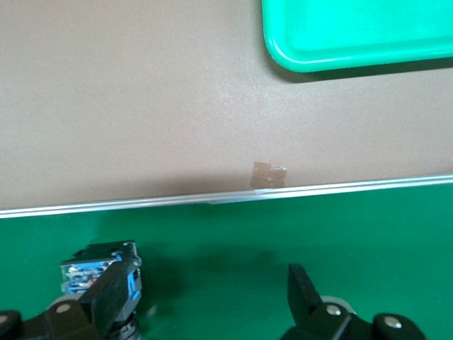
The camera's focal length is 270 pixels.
**How far must you still advance to be level with the green tray at (x=312, y=35)?**
approximately 3.2in

**How much lateral travel brings the tool tip in line with the green tray at (x=312, y=35)?**
3.2in to the right

